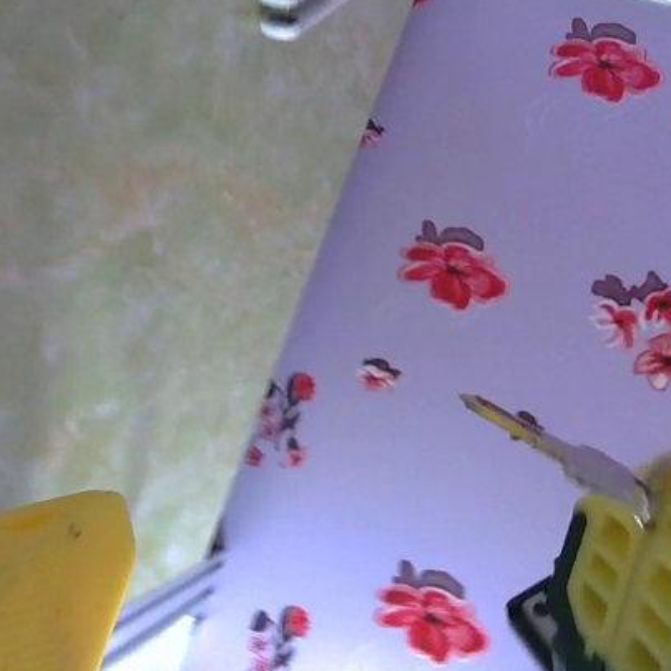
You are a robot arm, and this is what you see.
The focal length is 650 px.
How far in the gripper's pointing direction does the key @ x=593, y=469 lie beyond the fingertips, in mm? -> 61
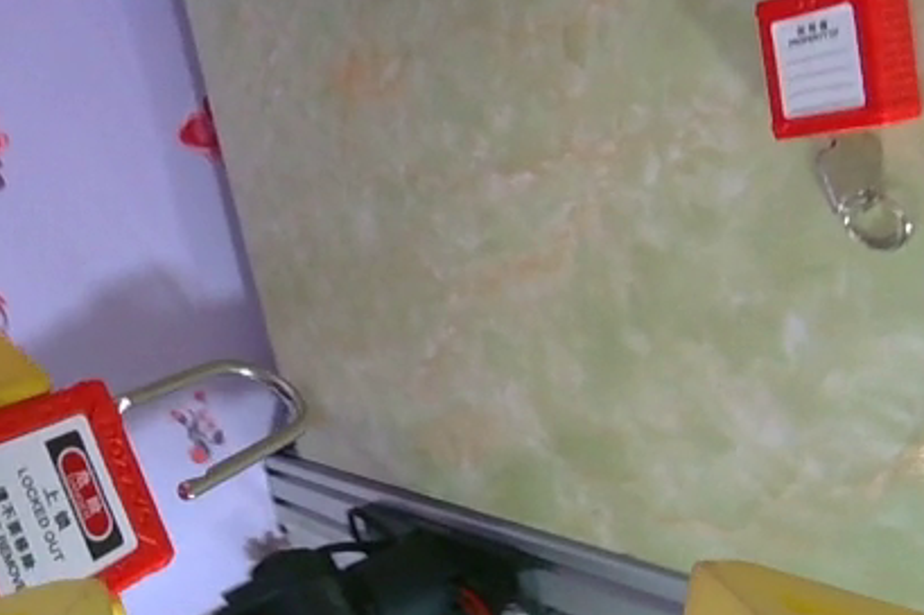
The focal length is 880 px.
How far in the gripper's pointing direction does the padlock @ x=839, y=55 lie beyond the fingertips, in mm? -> 192
